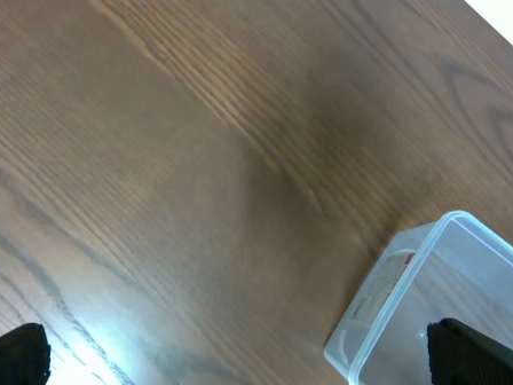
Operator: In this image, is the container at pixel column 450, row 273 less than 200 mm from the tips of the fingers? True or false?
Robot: false
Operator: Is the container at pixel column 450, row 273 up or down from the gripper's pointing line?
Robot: down
